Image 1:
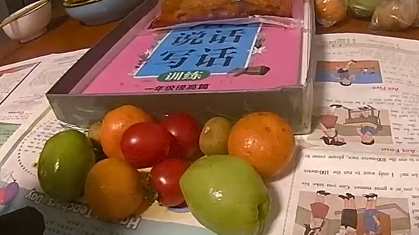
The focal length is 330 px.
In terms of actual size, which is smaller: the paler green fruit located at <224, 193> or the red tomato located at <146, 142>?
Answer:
red tomato
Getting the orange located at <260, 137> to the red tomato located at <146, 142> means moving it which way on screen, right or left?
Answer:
left
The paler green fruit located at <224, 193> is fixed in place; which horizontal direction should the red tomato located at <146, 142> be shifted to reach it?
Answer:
right
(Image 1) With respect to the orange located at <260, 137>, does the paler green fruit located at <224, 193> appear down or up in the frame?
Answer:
down
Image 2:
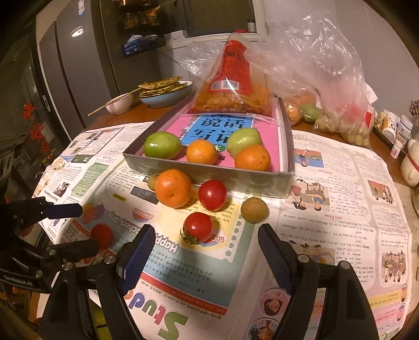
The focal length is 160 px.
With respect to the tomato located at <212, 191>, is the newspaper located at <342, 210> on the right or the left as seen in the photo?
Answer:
right
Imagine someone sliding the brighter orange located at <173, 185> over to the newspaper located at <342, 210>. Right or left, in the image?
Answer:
right
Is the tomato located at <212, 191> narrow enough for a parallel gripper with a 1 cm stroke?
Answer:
No
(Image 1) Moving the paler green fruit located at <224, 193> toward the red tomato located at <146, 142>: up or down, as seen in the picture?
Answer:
up
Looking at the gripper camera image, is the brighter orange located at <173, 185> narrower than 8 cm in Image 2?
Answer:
Yes
